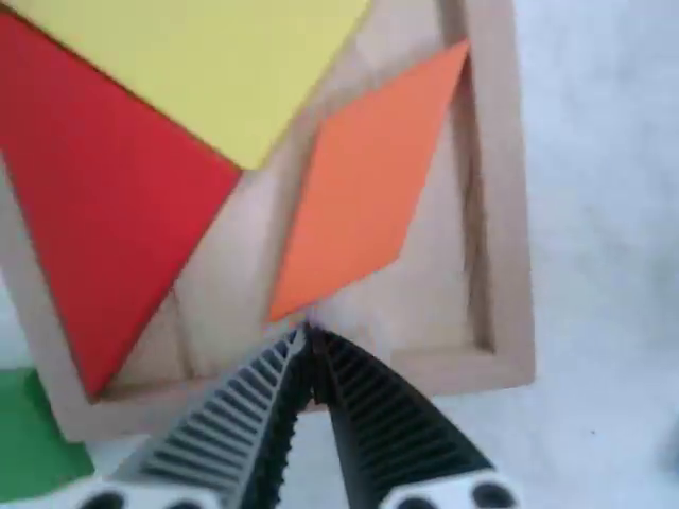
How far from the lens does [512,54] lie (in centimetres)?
10.6

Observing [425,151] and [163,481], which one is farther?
[425,151]

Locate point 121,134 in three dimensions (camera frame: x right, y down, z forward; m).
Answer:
(-0.047, -0.026, 0.104)

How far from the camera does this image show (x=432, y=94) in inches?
4.07

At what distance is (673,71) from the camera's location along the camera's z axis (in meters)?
0.106

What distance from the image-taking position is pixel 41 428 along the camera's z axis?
4.82 inches

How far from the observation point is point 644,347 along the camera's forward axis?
12.5 cm

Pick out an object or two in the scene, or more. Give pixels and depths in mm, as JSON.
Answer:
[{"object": "red triangle", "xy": [97, 212], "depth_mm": 108}, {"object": "yellow triangle", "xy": [213, 64], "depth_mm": 101}]

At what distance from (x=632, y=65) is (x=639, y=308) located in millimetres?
59

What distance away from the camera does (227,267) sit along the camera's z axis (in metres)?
0.119

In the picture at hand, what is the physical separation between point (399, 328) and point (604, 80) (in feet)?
0.244

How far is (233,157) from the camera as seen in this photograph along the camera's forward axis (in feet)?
0.346

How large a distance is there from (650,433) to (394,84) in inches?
4.60

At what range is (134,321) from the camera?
11.5 cm

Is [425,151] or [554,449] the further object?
[554,449]

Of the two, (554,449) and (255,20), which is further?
(554,449)

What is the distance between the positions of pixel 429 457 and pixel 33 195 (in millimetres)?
100

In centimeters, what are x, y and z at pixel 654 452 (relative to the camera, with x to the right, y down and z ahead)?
(8.8, 5.5, 13.4)
